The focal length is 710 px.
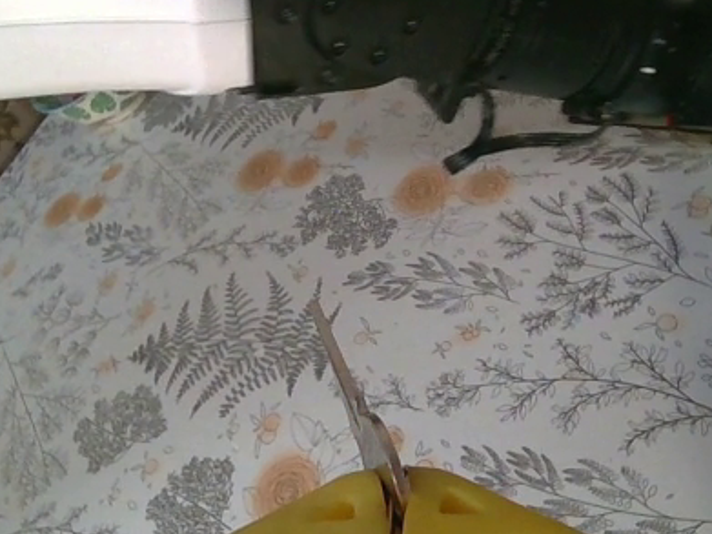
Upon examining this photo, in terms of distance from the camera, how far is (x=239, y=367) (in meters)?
0.430

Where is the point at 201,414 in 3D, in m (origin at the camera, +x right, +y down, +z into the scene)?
(-0.090, 0.086, 0.422)

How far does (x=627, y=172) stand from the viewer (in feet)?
1.236

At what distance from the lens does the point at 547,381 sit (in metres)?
0.333

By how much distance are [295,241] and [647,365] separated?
238 mm

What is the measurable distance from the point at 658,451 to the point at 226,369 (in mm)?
248

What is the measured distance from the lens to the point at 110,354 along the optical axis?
49.2 cm

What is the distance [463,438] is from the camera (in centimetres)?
33.6

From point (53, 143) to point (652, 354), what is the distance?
61.9 centimetres

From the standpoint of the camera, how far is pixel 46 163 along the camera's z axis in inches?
27.69

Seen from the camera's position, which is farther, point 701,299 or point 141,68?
point 701,299

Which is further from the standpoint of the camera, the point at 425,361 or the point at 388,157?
the point at 388,157

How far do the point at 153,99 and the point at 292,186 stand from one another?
0.249 m

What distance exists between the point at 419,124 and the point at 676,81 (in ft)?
0.691

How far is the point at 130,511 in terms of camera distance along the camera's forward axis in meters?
0.406

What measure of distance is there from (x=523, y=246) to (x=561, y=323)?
0.176ft

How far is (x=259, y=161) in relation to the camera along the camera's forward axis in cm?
53.8

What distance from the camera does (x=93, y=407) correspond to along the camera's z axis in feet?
1.539

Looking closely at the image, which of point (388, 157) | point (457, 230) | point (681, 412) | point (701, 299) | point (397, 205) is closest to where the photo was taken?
point (681, 412)

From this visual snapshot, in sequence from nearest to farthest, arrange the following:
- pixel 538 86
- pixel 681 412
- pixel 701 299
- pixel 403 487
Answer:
pixel 403 487, pixel 538 86, pixel 681 412, pixel 701 299

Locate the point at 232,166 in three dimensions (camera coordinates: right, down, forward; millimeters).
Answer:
(-95, -78, 552)

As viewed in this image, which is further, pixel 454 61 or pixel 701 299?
pixel 701 299

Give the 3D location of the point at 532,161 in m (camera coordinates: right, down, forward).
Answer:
(0.104, -0.062, 0.413)
